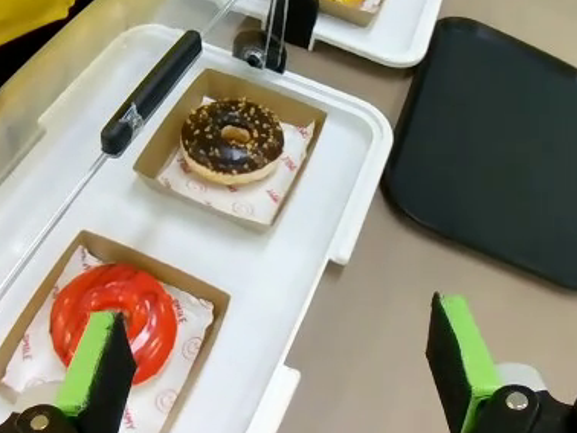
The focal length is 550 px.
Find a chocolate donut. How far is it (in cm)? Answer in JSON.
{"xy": [231, 134], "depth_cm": 49.9}
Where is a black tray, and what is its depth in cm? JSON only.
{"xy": [499, 165], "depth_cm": 53.9}
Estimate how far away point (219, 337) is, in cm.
40.6
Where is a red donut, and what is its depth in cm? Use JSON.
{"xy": [119, 287], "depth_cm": 38.7}
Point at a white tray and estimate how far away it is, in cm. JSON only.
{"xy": [269, 272], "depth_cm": 44.6}
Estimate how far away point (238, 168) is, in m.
0.476
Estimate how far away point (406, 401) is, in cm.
38.5
